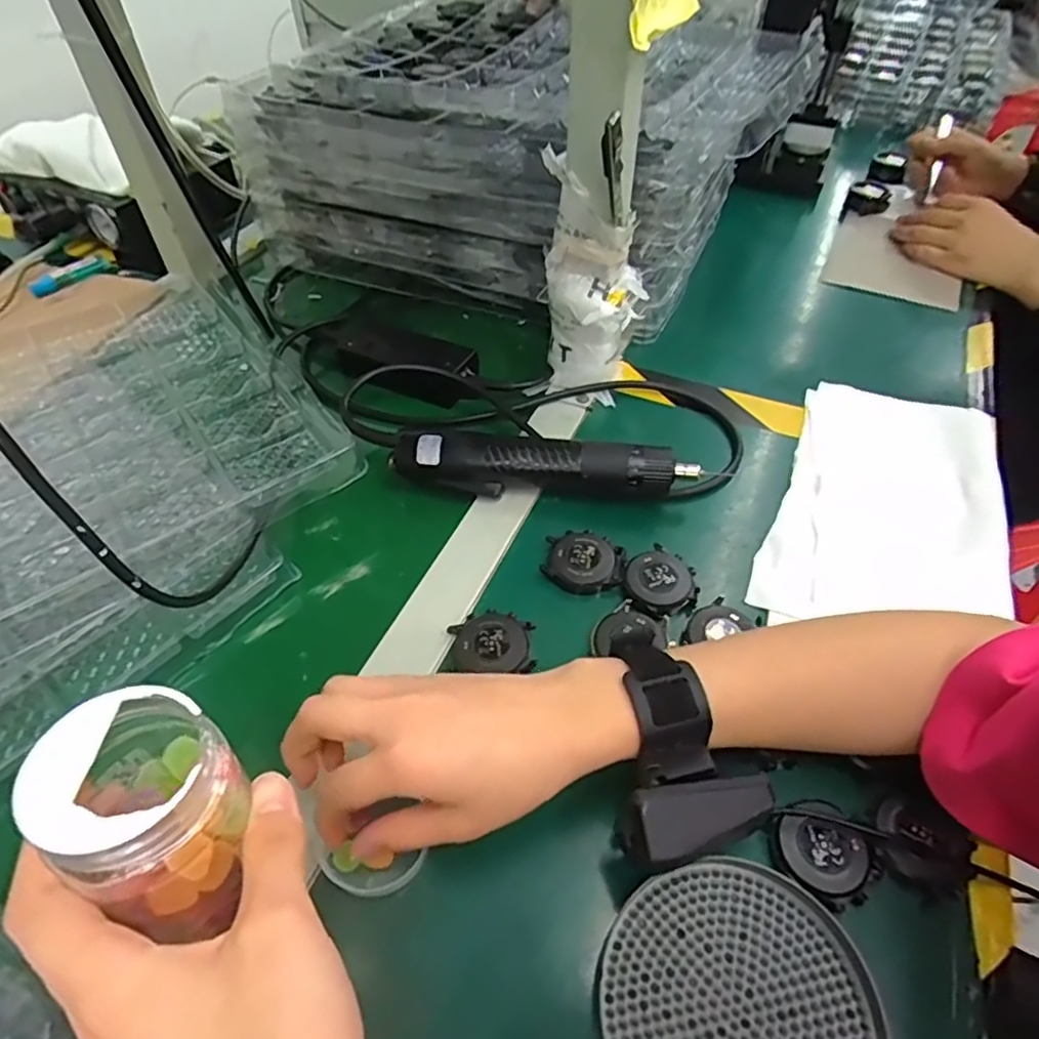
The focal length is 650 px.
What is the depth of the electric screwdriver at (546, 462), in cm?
46.8
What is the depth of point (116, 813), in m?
0.187
